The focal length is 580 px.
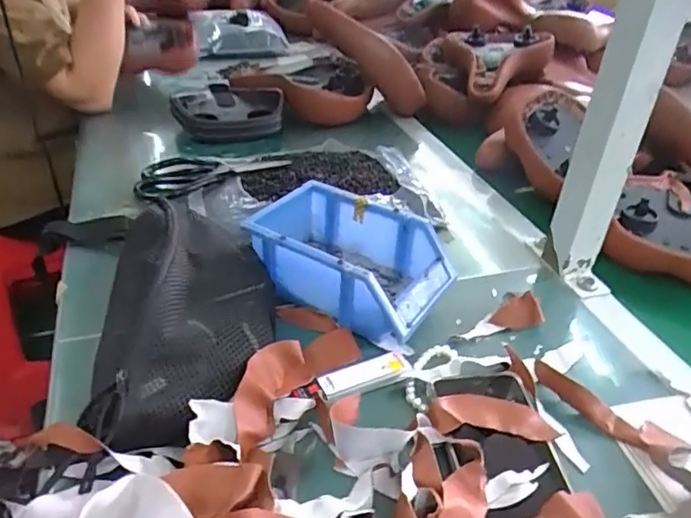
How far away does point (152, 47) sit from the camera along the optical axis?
3.814 ft

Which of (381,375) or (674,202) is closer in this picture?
(381,375)

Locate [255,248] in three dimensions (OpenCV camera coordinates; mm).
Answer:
(-86, -10, 553)

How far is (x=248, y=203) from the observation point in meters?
0.686

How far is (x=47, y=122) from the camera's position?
942mm

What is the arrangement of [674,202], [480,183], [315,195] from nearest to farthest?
[315,195]
[674,202]
[480,183]

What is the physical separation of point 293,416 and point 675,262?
46.9cm

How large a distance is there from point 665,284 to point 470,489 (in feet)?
1.356

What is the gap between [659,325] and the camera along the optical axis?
27.29 inches

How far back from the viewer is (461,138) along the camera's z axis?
1.064 meters

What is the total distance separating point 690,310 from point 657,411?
10.11 inches

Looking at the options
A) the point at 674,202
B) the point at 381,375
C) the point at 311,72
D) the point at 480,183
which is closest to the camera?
the point at 381,375

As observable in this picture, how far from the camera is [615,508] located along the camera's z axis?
407 mm

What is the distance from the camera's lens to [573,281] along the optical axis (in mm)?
634

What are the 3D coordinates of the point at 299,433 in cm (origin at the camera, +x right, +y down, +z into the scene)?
(-3.4, 13.0, 43.4)

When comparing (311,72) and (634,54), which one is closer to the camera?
(634,54)

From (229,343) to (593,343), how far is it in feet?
1.175

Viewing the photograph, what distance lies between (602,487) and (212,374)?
296 mm

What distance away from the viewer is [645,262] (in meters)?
0.643

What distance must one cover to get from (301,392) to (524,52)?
896mm

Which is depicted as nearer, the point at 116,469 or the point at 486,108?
the point at 116,469

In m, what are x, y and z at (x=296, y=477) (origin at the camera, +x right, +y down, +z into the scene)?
(-0.034, 0.150, 0.399)

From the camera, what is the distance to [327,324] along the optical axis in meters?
0.534
